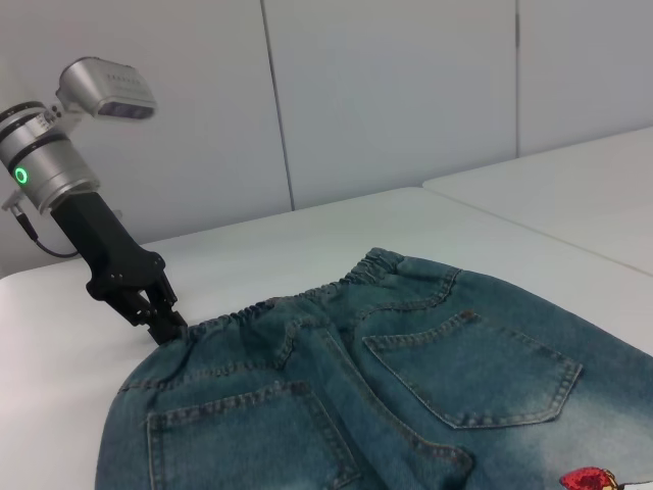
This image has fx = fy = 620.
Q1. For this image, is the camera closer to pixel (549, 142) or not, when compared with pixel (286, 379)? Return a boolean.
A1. False

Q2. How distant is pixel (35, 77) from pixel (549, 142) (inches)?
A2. Taking depth into account, pixel (549, 142) and pixel (35, 77) are 29.7 in apart.

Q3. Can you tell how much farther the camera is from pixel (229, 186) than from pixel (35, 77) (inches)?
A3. In this image, pixel (229, 186) is behind pixel (35, 77) by roughly 4.7 in.

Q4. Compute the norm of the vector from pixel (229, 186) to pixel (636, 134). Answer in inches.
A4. A straight line from pixel (229, 186) to pixel (636, 134) would be 27.3 in long.

